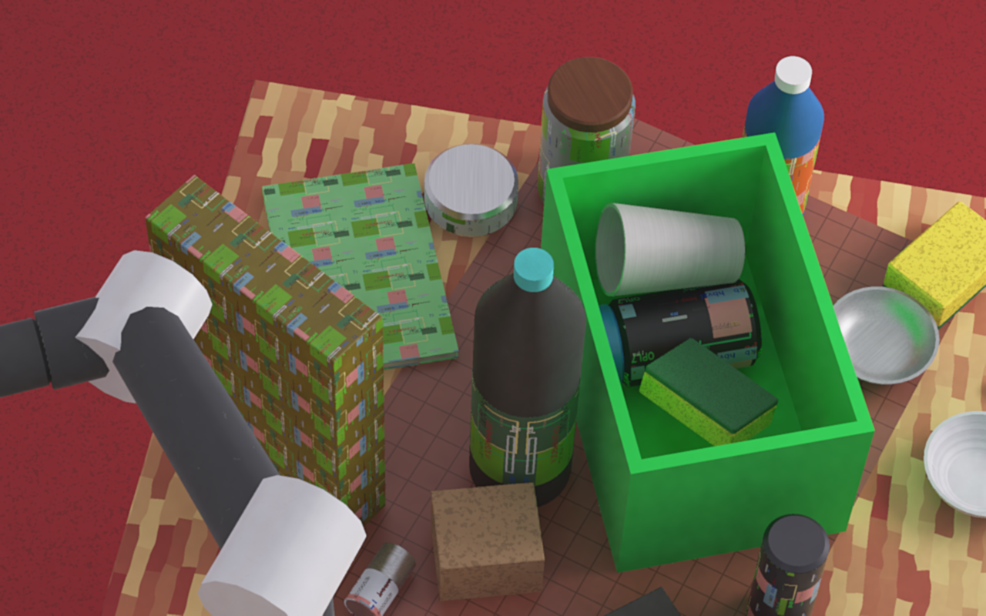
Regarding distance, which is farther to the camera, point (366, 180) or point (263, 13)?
point (263, 13)

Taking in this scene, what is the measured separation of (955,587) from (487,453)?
0.410m

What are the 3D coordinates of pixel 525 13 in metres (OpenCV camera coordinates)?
(0.046, -0.414, 3.809)

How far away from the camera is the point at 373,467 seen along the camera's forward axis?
2.228 m

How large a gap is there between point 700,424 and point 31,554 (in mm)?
1324

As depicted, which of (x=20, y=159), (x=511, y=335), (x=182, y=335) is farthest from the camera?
(x=20, y=159)

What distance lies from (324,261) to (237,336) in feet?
1.003

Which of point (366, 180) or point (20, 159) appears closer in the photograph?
point (366, 180)

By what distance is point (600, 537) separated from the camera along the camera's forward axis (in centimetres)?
229.3

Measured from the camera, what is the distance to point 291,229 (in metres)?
2.441

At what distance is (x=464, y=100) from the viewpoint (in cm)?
372.3

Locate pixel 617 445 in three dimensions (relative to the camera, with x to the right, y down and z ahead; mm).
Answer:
(100, 110, 2171)

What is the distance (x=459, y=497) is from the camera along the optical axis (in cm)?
224.3

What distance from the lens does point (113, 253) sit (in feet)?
11.720

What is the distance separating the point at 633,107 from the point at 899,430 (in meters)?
0.364

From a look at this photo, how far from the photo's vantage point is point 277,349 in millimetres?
2089

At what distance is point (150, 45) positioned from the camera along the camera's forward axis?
3761 mm

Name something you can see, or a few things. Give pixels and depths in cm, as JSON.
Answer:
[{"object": "book", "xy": [373, 252], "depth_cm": 242.9}, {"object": "jar", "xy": [680, 321], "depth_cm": 231.8}]
